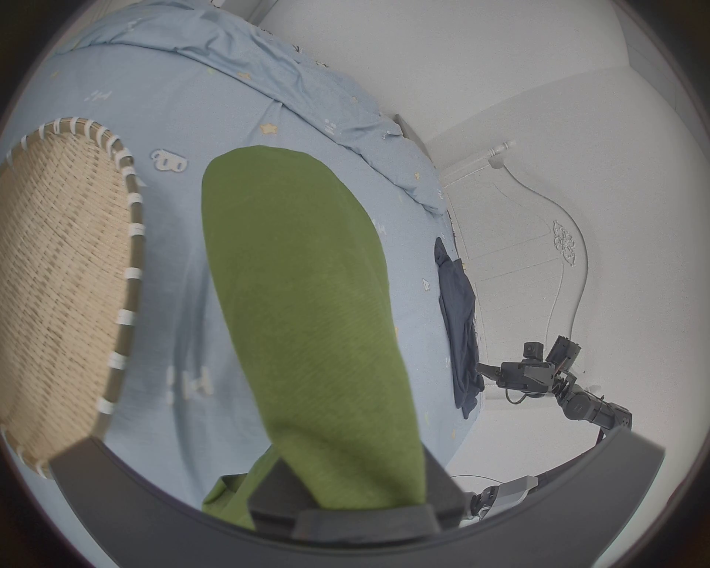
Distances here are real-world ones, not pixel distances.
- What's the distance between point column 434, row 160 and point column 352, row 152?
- 1241 millimeters
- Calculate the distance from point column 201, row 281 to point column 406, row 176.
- 652 millimeters
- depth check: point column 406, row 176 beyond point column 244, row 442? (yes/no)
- Yes
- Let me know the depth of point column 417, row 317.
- 457 millimeters
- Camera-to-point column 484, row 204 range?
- 926 millimeters
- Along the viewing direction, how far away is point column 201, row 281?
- 161 millimeters
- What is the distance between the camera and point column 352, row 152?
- 452 millimeters
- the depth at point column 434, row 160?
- 1303 millimeters
